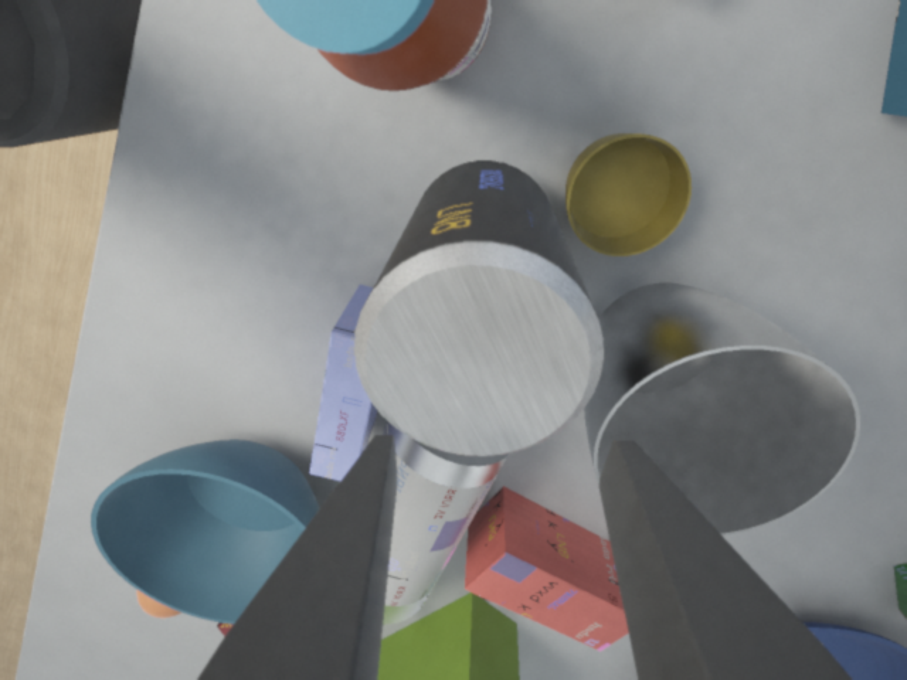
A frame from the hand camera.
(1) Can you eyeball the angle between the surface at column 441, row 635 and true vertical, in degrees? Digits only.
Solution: 0
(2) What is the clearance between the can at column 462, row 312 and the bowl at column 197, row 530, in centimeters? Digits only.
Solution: 13.3
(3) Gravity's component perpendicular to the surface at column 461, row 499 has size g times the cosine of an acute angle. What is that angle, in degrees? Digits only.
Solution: 26
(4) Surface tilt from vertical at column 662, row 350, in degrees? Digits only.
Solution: 1
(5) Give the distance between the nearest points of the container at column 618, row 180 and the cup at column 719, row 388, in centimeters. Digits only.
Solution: 2.0
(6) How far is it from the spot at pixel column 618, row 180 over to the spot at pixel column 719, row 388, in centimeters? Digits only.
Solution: 11.9
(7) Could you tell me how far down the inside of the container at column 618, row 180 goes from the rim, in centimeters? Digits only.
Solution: 1.8
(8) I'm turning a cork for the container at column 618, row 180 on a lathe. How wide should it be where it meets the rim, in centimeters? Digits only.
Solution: 4.7
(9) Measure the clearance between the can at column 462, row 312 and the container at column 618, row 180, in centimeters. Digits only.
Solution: 0.5
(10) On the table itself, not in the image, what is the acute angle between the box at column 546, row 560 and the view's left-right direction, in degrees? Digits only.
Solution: 32
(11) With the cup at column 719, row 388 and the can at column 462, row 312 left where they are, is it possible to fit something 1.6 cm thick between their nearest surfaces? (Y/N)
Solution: Y
